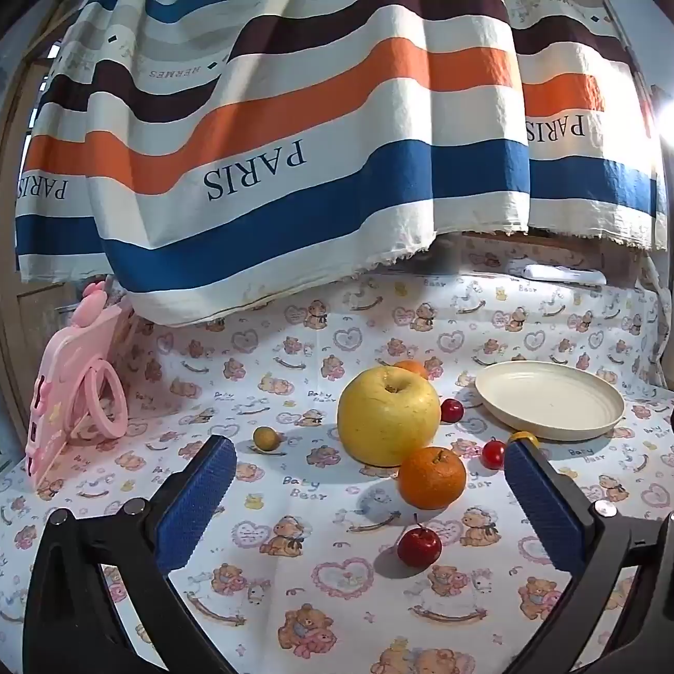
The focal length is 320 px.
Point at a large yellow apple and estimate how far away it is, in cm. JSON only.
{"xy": [388, 408], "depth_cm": 23.9}
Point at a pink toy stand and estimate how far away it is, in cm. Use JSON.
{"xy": [111, 326], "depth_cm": 27.9}
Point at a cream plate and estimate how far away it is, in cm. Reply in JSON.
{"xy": [551, 401], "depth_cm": 34.5}
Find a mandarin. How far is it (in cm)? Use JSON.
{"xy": [431, 476], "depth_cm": 19.9}
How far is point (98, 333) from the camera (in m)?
0.25
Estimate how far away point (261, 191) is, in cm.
31.3
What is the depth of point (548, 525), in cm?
6.7
